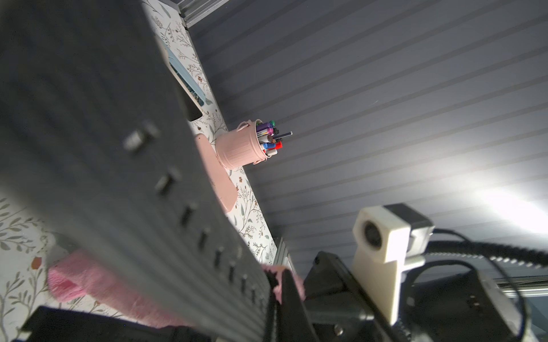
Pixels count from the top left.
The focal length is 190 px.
The spot at pixel column 55, row 272 lies at roughly 0.18 m from the camera.
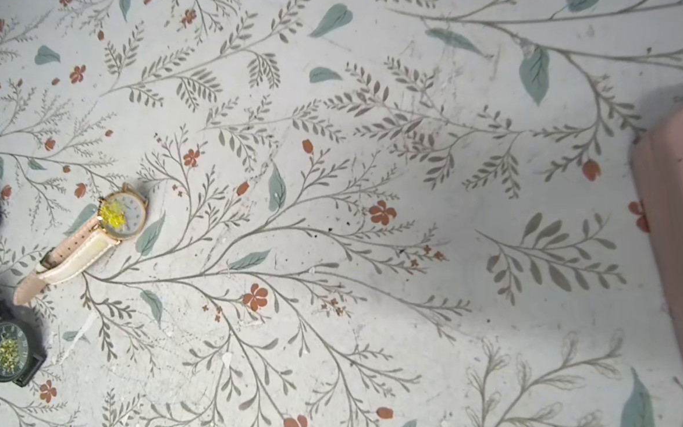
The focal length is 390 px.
The spot at pixel column 316, row 98 lies at roughly 0.27 m from the camera.
